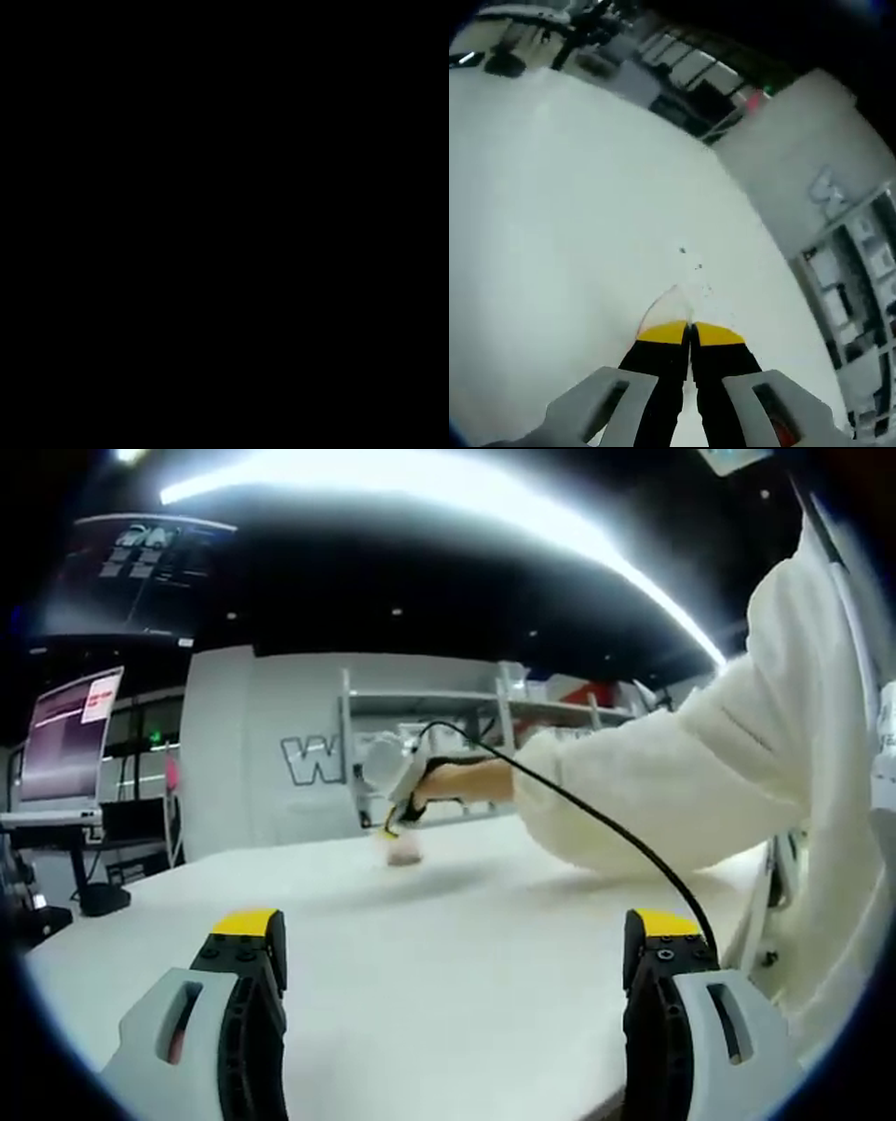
Operator: Depth to the pale grey wall panel seen at (264, 765), please.
(a) 4.0 m
(b) 0.8 m
(c) 1.4 m
(d) 2.4 m
Robot: d
Operator: Say the depth of the spot at pixel (255, 797).
(a) 2.3 m
(b) 3.8 m
(c) 1.4 m
Robot: a
Operator: closer to camera: the spot at pixel (357, 753) or the spot at pixel (506, 960)?
(a) the spot at pixel (506, 960)
(b) the spot at pixel (357, 753)
Robot: a
Operator: How distant is the pale grey wall panel seen at (264, 765) from the spot at pixel (239, 781)?
(a) 0.2 m
(b) 0.5 m
(c) 0.3 m
Robot: c
Operator: distance from camera to the spot at pixel (532, 640)?
(a) 1.0 m
(b) 1.5 m
(c) 3.4 m
(d) 2.3 m
Robot: c
Operator: Which has more distance from the camera: the spot at pixel (348, 545) or the spot at pixel (239, 781)?
(a) the spot at pixel (239, 781)
(b) the spot at pixel (348, 545)
Robot: a
Operator: What's the spatial distance between the spot at pixel (348, 545) and the spot at pixel (506, 960)?
(a) 2.6 m
(b) 4.7 m
(c) 8.6 m
Robot: a
